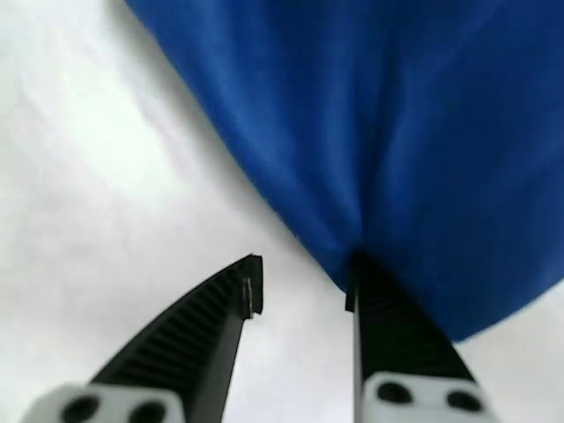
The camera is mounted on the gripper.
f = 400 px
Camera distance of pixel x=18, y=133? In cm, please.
12.6 centimetres
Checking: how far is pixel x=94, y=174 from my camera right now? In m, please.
0.129 metres
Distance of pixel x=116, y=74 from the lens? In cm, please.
12.0 centimetres
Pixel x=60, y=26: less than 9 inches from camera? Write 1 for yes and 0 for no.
1
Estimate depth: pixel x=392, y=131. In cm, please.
11.7 centimetres
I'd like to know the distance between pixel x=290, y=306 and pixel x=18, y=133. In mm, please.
105 millimetres
